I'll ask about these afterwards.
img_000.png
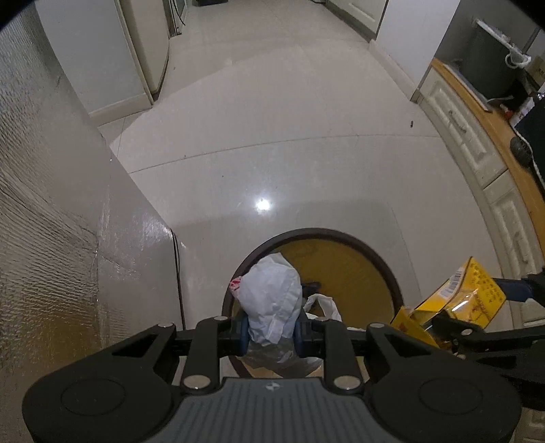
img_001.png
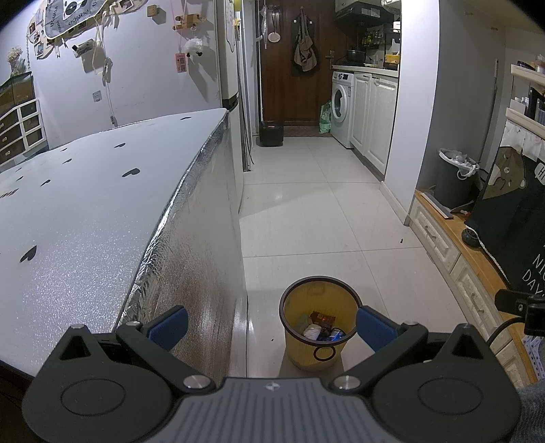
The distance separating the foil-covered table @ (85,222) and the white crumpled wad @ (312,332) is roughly 749mm.
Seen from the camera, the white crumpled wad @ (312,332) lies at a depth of 809mm.
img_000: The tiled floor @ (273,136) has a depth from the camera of 714mm.
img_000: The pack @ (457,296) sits 162mm from the camera.
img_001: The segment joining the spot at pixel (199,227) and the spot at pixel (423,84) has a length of 1408mm.
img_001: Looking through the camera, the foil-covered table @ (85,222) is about 204mm away.
